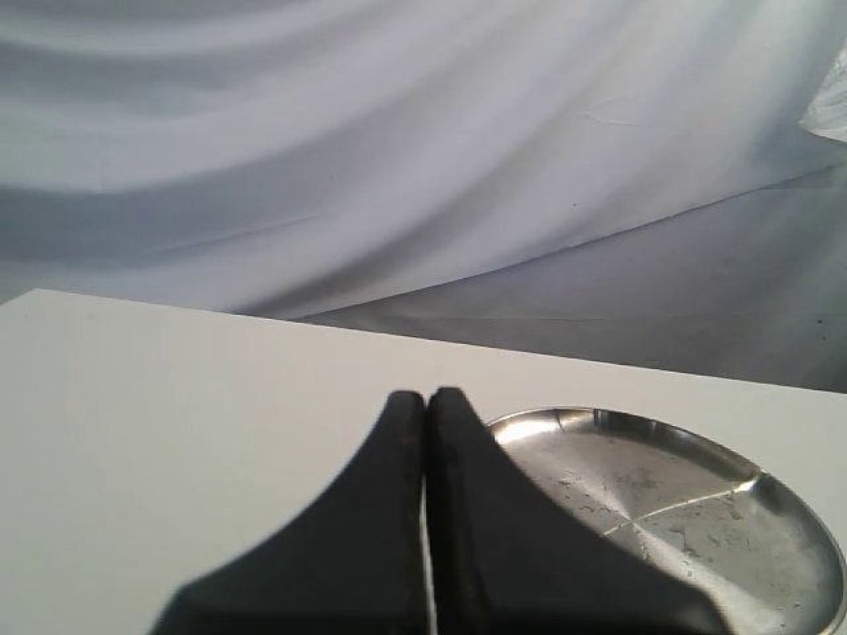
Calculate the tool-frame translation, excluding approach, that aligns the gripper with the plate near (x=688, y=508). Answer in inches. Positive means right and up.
7.7, -9.8
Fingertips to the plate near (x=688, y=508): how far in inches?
17.0
